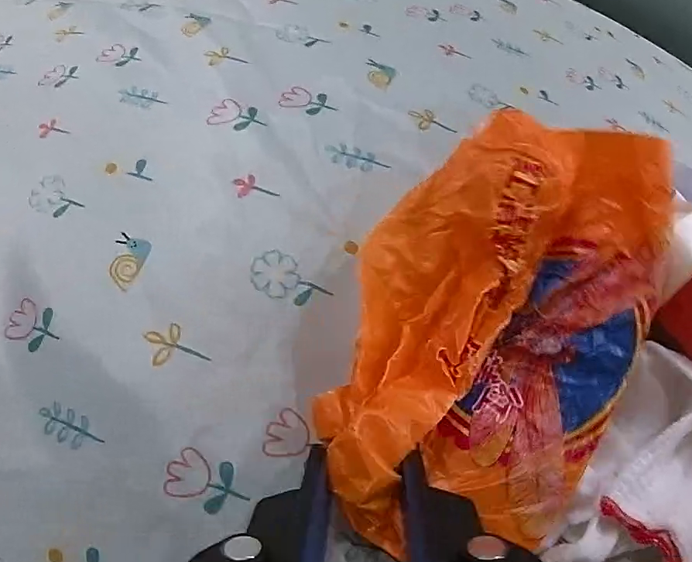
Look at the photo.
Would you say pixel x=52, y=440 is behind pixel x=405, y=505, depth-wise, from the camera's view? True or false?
true
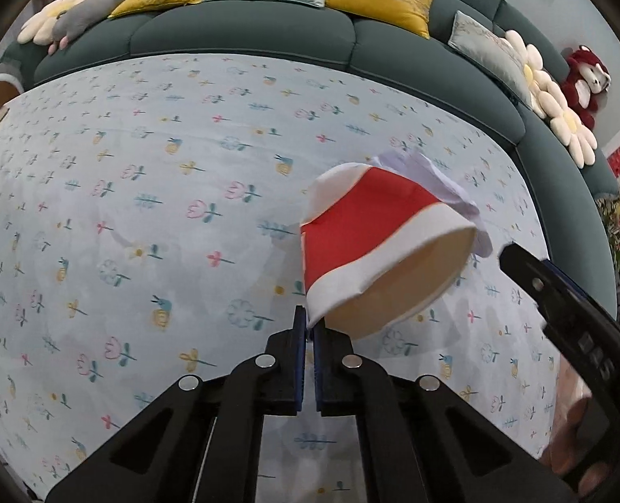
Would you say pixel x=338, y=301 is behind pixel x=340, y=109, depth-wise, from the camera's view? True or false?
false
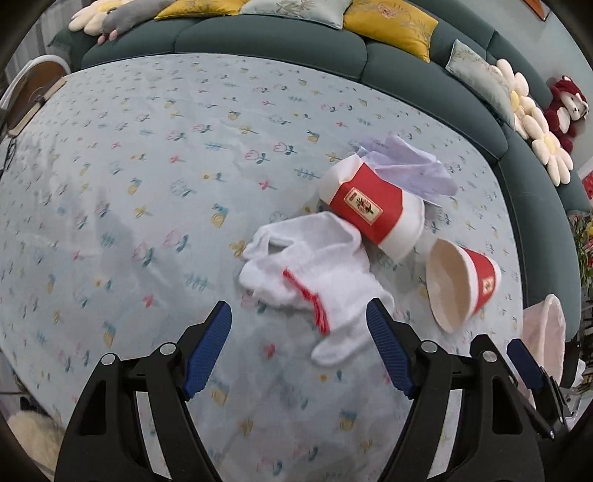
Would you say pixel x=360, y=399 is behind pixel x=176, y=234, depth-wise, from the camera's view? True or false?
false
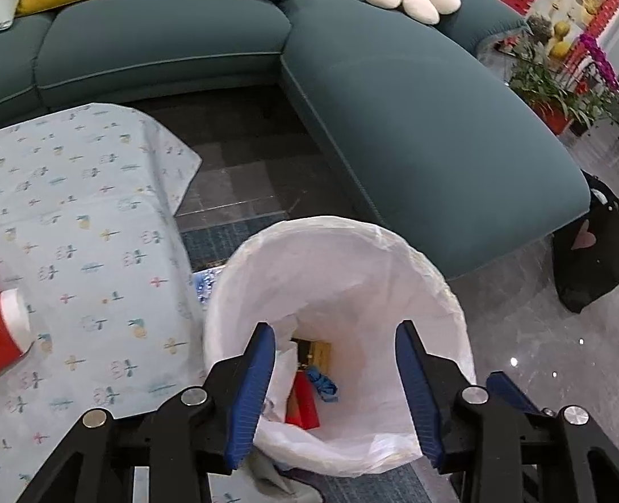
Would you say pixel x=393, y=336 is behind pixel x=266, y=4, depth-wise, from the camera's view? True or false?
false
